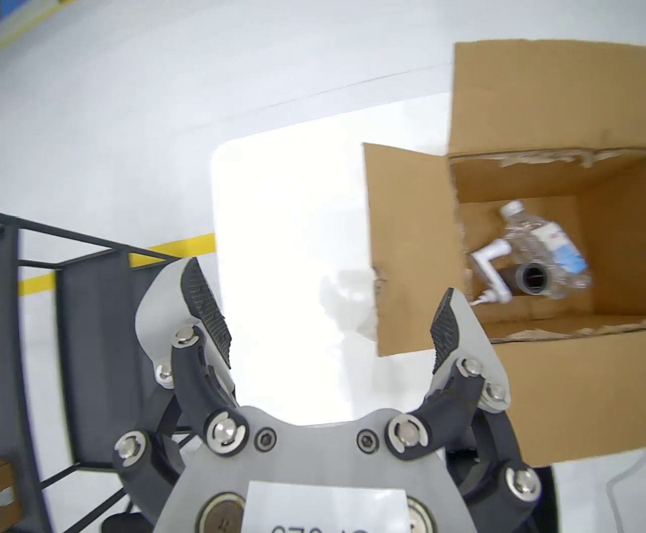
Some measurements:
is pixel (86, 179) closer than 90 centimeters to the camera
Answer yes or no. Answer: no
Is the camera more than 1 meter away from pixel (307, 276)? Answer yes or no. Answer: no
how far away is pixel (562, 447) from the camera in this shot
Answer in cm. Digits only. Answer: 22.1
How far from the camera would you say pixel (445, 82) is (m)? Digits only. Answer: 1.134
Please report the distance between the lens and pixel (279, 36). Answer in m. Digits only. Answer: 1.286
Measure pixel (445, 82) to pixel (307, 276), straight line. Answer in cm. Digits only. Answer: 133.4
